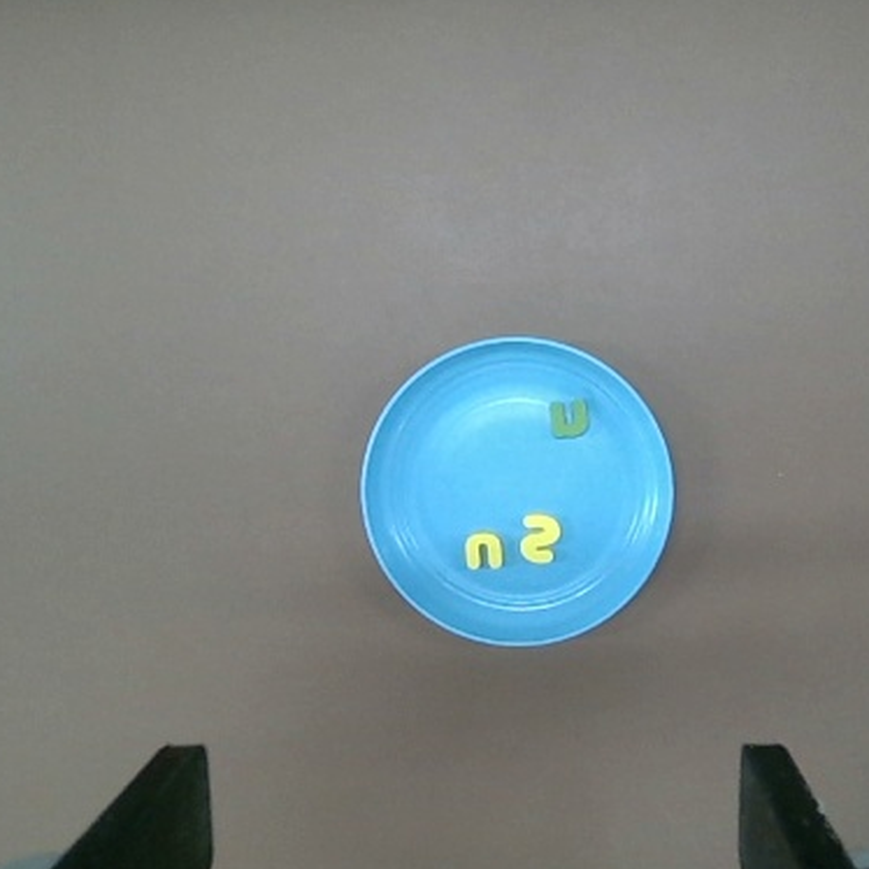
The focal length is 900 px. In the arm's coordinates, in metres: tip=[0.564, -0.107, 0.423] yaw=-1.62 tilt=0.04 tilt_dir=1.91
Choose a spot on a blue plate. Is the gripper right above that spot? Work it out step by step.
Blue plate: pixel (514, 465)
Going straight down, the gripper lands at: (544, 452)
Offset right in the picture ~ -0.020 m
Offset up in the picture ~ -0.008 m
Picture right, in the arm's axes = (cos(yaw), sin(yaw)) = (cos(-1.62), sin(-1.62)) = (-0.049, -0.999)
Picture up, in the arm's axes = (-sin(yaw), cos(yaw)) = (0.999, -0.049)
Move = offset right * picture right + offset up * picture up = -0.020 * (-0.049, -0.999) + (-0.008) * (0.999, -0.049) = (-0.007, 0.020) m
Goal = tip + move = (0.564, -0.107) + (-0.007, 0.020) = (0.557, -0.087) m
Distance to move = sqrt((-0.007)**2 + 0.020**2) = 0.021 m
Lined up (within 0.02 m)? 0.021 >= 0.02, so no
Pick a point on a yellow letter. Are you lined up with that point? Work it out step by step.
Yellow letter: pixel (540, 542)
Going straight down, the gripper lands at: (544, 452)
Offset right in the picture ~ -0.004 m
Offset up in the picture ~ -0.058 m
Picture right, in the arm's axes = (cos(yaw), sin(yaw)) = (cos(-1.62), sin(-1.62)) = (-0.049, -0.999)
Picture up, in the arm's axes = (-sin(yaw), cos(yaw)) = (0.999, -0.049)
Move = offset right * picture right + offset up * picture up = -0.004 * (-0.049, -0.999) + (-0.058) * (0.999, -0.049) = (-0.058, 0.007) m
Goal = tip + move = (0.564, -0.107) + (-0.058, 0.007) = (0.506, -0.100) m
Distance to move = sqrt((-0.058)**2 + 0.007**2) = 0.058 m
Lined up (within 0.02 m)? 0.058 >= 0.02, so no
